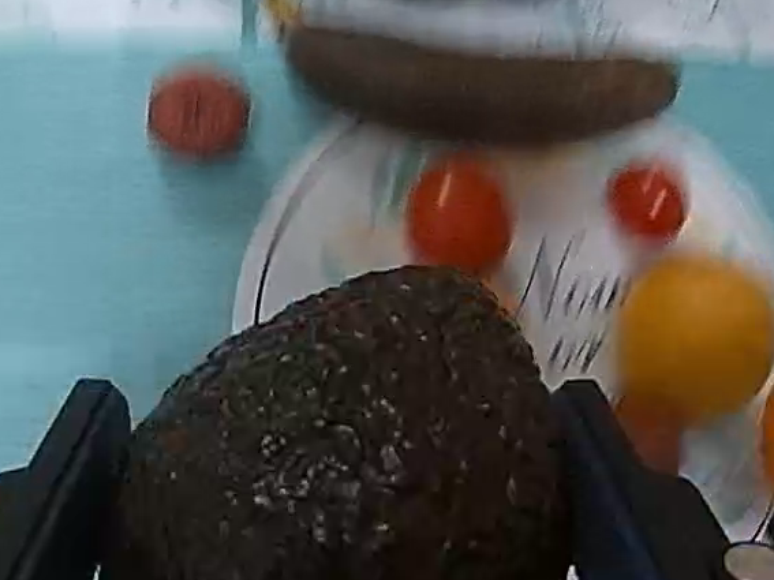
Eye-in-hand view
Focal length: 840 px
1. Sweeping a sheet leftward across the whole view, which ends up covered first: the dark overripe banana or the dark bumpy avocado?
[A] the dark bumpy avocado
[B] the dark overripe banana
B
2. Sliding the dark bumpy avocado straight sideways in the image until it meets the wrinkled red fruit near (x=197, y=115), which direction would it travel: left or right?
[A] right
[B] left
B
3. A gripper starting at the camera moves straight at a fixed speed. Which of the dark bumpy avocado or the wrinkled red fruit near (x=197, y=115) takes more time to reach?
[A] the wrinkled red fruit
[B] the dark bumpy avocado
A
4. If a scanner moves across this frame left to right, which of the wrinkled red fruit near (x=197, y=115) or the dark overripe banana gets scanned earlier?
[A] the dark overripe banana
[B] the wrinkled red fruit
B
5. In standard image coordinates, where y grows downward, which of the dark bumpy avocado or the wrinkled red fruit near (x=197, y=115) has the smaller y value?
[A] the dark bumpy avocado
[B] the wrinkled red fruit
B
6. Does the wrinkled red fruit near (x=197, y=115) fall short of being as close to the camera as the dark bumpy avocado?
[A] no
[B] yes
B
